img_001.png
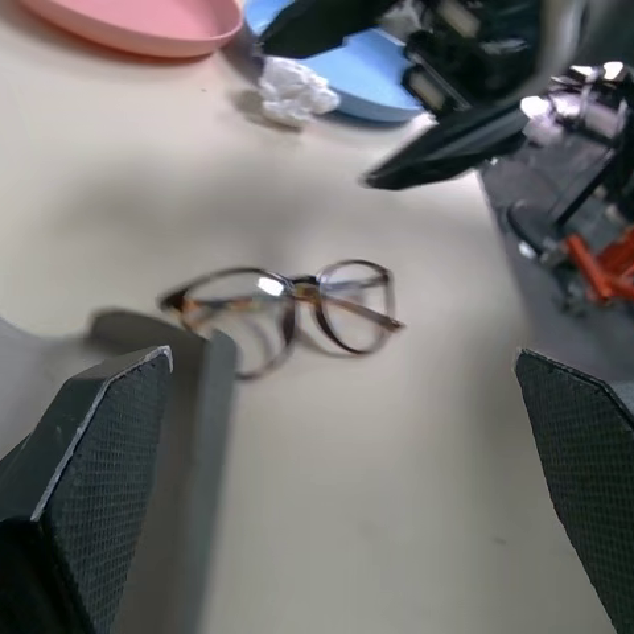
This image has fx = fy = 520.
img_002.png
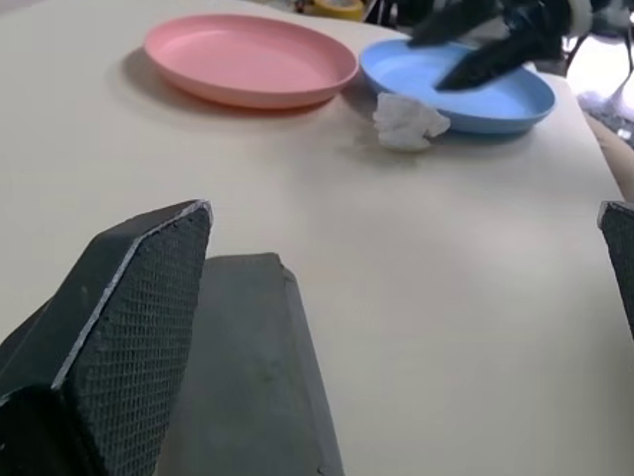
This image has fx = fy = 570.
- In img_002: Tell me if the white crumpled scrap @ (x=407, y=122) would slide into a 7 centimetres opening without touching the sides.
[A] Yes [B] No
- [A] Yes
